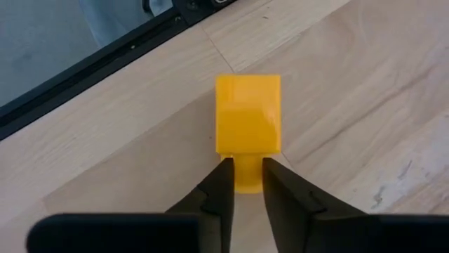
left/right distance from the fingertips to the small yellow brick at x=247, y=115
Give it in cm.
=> Estimate: 0.1 centimeters left.
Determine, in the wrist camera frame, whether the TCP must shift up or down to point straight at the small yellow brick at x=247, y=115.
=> Up in the wrist-cam view.
